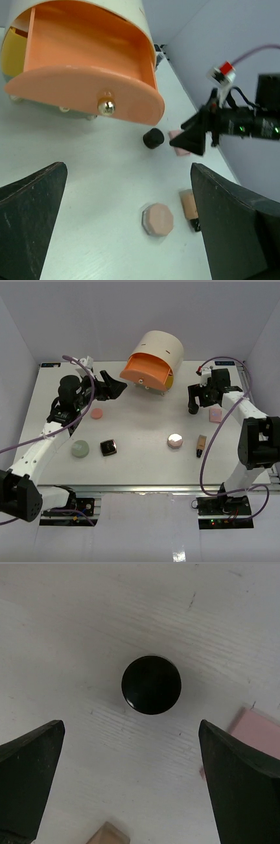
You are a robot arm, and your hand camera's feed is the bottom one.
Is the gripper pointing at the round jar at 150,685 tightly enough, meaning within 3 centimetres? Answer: yes
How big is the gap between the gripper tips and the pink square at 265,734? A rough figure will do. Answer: Distance from the claw tips to the pink square at 265,734 is estimated at 0.13 metres.
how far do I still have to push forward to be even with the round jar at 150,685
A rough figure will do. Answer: Along the gripper's pointing direction, the round jar at 150,685 lies ahead of the fingertips by 0.05 metres.
